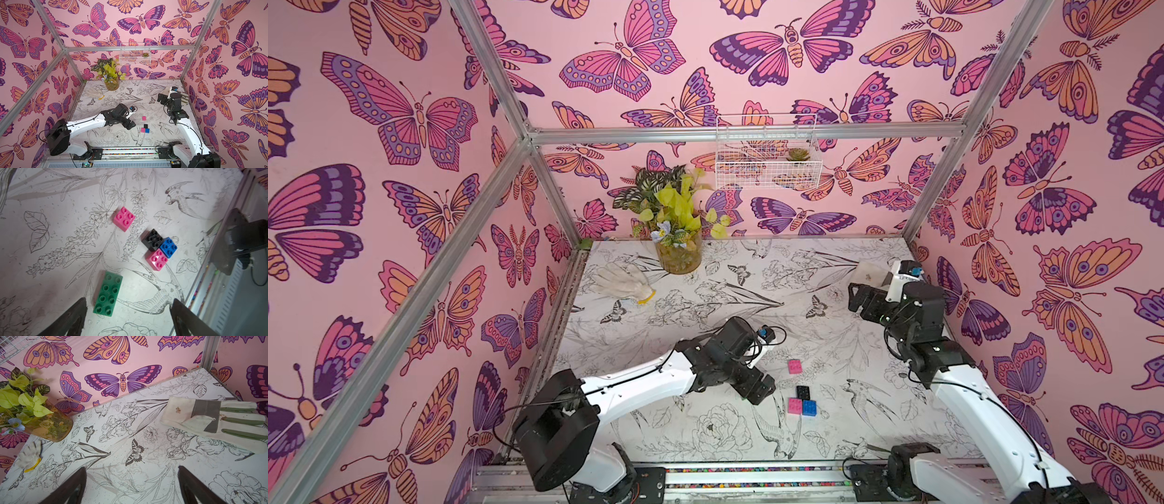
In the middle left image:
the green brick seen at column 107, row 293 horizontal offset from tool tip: 3.7 cm left
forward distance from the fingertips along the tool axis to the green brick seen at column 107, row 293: 5.0 cm
